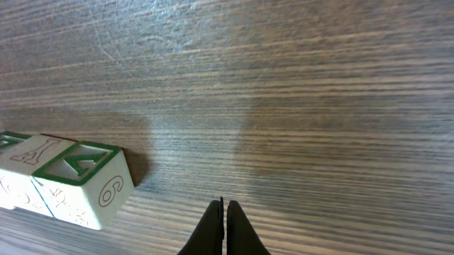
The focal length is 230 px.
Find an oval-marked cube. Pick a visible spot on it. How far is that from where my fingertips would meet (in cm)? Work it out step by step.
Where the fingertips would meet: at (224, 211), depth ≈ 9.5 cm
Oval-marked cube: at (82, 181), depth ≈ 10.0 cm
Ahead = object depth - fingertip depth = 10.0 - 9.5 = 0.5 cm
Right of the fingertips ≈ -6.2 cm
Down from the fingertips ≈ -1.1 cm
Straight-line distance = sqrt(ahead^2 + right^2 + down^2) = sqrt(0.5^2 + (-6.2)^2 + (-1.1)^2) = 6.3 cm
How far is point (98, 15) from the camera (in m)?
0.09
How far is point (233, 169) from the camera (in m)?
0.11
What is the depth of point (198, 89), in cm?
9.1
